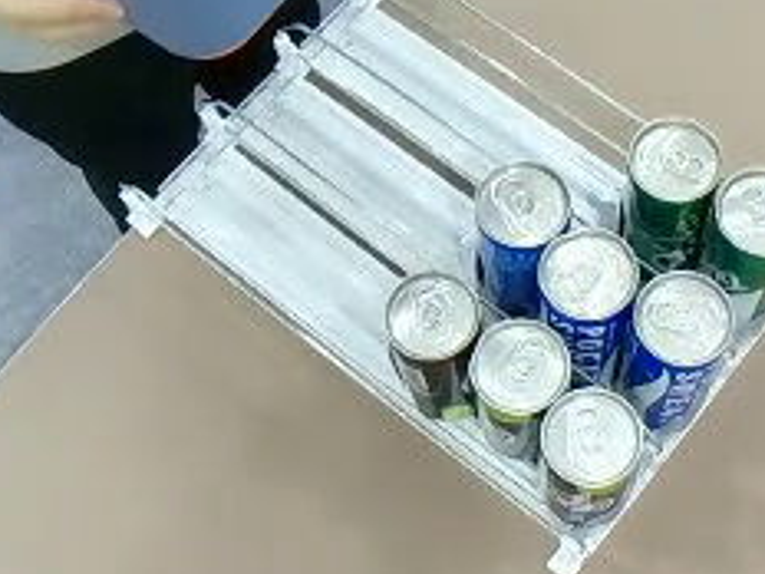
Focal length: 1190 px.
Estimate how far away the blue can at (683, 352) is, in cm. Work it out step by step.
Real span ≈ 4.7 cm
Endpoints: (630, 346), (722, 357)
Span in pixels = √((722 - 630)² + (357 - 346)²) = 93 px
Distance from the camera = focal length × real span / span in pixels = 1190 × 4.7 / 93 = 60.1 cm
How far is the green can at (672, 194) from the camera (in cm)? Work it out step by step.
Real span ≈ 4.4 cm
Endpoints: (628, 191), (710, 198)
Span in pixels = √((710 - 628)² + (198 - 191)²) = 82 px
Distance from the camera = focal length × real span / span in pixels = 1190 × 4.4 / 82 = 63.9 cm
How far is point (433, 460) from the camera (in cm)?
71.9
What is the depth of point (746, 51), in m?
0.816
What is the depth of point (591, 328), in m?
0.624
